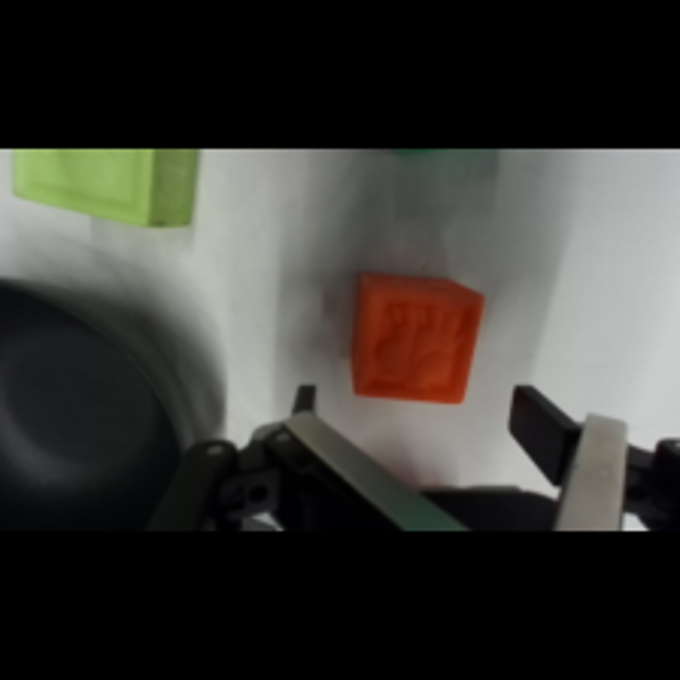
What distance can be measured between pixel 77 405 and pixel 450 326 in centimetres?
22.8

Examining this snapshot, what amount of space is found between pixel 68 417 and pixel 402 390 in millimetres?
210

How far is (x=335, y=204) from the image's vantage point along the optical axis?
20.0 cm

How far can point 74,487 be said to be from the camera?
24.0 centimetres

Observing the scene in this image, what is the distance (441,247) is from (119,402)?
216 millimetres

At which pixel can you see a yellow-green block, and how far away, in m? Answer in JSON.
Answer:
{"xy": [110, 186], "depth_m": 0.153}

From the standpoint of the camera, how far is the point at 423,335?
0.539ft

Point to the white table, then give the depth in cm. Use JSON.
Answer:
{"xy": [274, 289], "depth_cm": 21.2}

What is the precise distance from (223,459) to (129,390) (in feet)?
0.544

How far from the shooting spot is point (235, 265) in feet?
0.682

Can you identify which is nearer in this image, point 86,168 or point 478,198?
point 86,168

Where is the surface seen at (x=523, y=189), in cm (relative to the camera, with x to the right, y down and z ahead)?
(10.0, -8.5, 20.1)

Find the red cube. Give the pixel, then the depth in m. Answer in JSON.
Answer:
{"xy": [417, 338], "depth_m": 0.165}

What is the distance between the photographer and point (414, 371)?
0.558 ft

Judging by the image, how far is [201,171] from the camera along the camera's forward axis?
7.66 inches

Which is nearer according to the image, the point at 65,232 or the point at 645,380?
the point at 65,232

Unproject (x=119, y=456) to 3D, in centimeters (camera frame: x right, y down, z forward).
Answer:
(-14.4, 7.3, 23.9)

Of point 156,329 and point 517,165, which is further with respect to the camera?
point 156,329

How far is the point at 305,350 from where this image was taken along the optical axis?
22.2cm

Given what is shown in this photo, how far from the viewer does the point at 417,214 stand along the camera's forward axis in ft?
0.665
